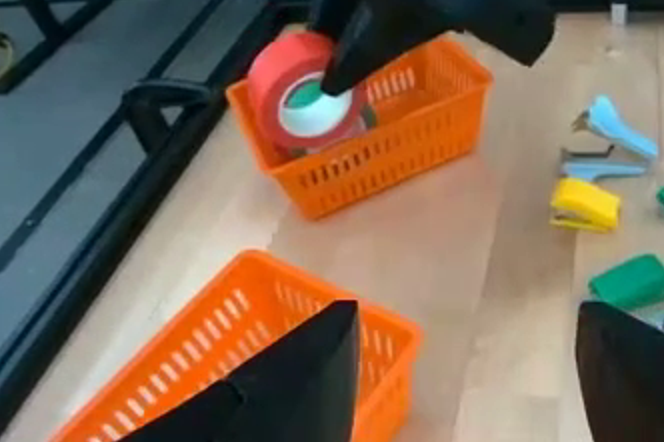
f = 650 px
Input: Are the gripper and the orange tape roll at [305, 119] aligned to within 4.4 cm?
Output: no
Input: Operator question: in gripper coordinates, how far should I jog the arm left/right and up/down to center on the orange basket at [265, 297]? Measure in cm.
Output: 8.4 cm left, then 9.9 cm down
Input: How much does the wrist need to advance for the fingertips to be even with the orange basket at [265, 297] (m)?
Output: around 0.206 m
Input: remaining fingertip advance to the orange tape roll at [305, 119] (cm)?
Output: around 27.5 cm
